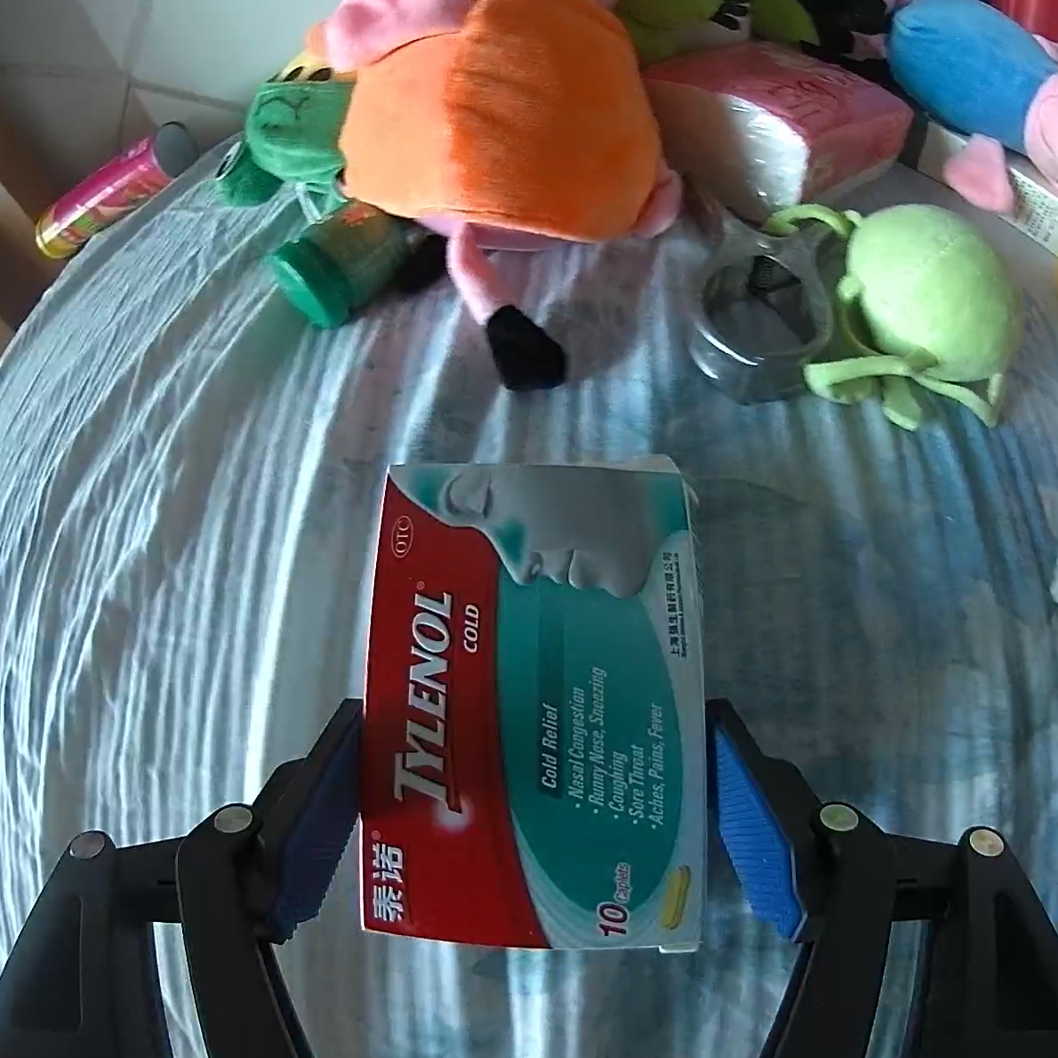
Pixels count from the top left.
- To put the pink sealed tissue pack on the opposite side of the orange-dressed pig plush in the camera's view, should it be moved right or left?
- Left.
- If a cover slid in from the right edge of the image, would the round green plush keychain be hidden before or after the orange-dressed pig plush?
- Before.
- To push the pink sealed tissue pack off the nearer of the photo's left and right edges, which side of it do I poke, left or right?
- Left.
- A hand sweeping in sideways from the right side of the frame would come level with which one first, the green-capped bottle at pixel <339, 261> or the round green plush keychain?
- The round green plush keychain.
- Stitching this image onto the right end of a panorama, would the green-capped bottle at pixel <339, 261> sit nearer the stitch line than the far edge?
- Yes.
